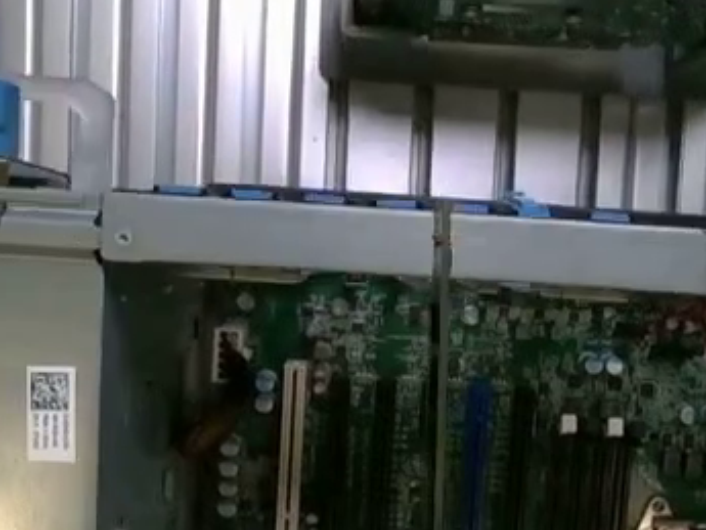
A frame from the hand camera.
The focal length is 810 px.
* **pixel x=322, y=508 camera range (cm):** 35.9
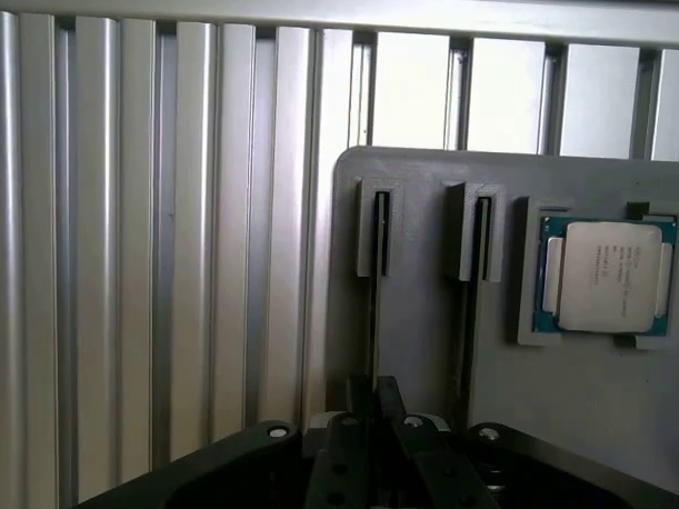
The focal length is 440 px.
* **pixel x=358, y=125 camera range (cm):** 18.2
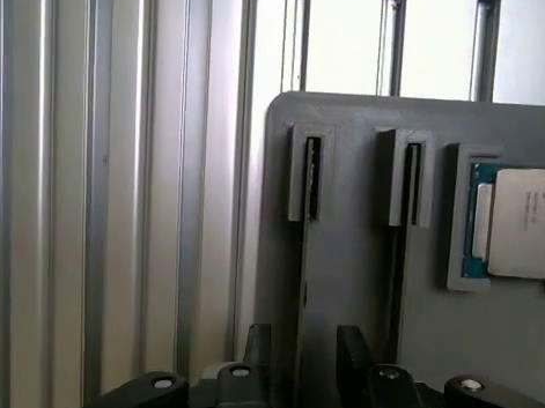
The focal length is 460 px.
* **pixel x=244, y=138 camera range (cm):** 18.9
